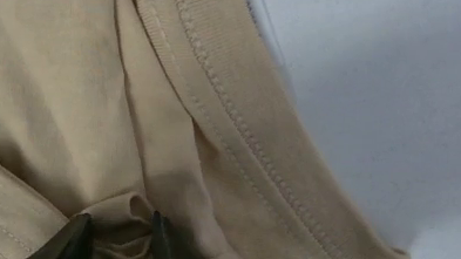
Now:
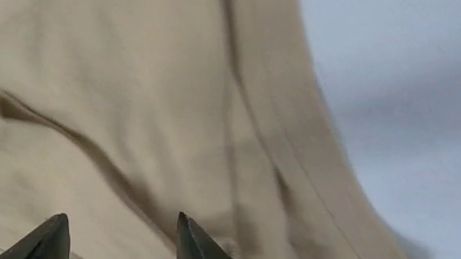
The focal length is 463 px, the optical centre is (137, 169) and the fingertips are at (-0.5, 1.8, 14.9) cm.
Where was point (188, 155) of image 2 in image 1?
[73, 113]
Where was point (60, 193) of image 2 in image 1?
out of view
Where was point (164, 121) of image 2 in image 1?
[34, 68]
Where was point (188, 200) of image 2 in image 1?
[81, 174]
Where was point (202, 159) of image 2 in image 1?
[93, 119]
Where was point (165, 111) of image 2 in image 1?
[34, 55]
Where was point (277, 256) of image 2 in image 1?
[207, 246]
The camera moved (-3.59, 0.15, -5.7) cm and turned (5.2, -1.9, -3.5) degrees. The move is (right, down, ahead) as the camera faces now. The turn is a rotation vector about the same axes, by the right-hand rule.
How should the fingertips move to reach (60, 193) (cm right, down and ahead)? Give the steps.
Match in image 1: out of view, so can't triangulate
Depth ≈ 23.3 cm
Right of the camera = (x − centre x) × depth / focal length = (60 − 137) × 23.3 / 463 = -3.9 cm
Down from the camera = (y − centre y) × depth / focal length = (193 − 169) × 23.3 / 463 = 1.2 cm
Offset = (right, down, depth) − fingertips = (-3.9, 1.2, 23.3) − (-0.5, 1.8, 14.9) = (-3.4, -0.6, 8.4) cm
Between the fingers? no
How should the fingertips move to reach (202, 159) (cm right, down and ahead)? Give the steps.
Match in image 1: (93, 119)
Lens distortion: small
Without the rotation = (93, 119) rotated by (-5.2, 1.9, 3.5) degrees = (110, 159)
Disparity in x = 110 − 202 = -92 px
Pixels from centre = 110 − 137 = -27 px
Depth = (focal length × move right − pixels from centre × move ahead) / disparity = (463 × (-3.59) − (-27) × (-5.7)) / (-92) = (-1662.17 − 153.9) / (-92) = -1816.07 / (-92) = 19.7 cm
Right of the camera = (x − centre x) × depth / focal length = (202 − 137) × 19.7 / 463 = 2.8 cm
Down from the camera = (y − centre y) × depth / focal length = (159 − 169) × 19.7 / 463 = -0.4 cm
Offset = (right, down, depth) − fingertips = (2.8, -0.4, 19.7) − (-0.5, 1.8, 14.9) = (3.3, -2.2, 4.8) cm
Between the fingers? no
